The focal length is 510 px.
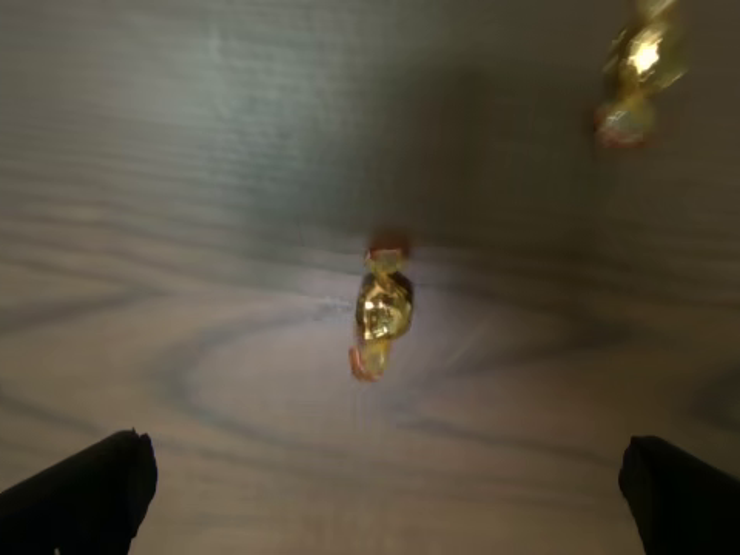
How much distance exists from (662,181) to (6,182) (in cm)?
24.0

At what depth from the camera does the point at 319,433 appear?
0.22m

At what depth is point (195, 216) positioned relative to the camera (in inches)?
7.53

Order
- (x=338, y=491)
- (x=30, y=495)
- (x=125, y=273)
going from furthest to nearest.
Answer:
(x=338, y=491), (x=125, y=273), (x=30, y=495)

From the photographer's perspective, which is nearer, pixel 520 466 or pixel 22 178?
pixel 22 178

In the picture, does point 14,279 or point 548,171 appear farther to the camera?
point 14,279

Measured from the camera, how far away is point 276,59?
0.17 metres

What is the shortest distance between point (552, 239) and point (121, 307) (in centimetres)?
17.0

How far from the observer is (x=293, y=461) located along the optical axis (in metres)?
0.22

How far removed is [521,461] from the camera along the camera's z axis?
219 millimetres

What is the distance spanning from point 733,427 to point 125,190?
26.7cm

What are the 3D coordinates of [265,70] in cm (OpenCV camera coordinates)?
(-3.5, -7.1, 17.5)

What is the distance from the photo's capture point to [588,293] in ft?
0.64

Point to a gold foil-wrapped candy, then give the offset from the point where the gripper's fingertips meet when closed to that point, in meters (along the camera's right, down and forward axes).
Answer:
(383,309), offset (0.000, -0.020, 0.088)

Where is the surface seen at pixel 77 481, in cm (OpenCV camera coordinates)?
(-4.4, 3.1, 7.8)

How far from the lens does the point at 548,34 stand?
16.7 cm

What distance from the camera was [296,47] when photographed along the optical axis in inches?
6.78
